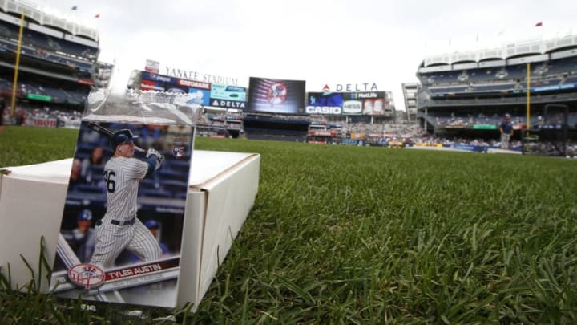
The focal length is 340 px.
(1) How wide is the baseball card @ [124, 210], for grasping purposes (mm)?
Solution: roughly 57 millimeters
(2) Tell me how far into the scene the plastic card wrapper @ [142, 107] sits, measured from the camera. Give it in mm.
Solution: 178 millimeters from the camera.
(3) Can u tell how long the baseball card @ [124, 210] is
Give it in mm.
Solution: I'd put the baseball card @ [124, 210] at 95 millimeters.
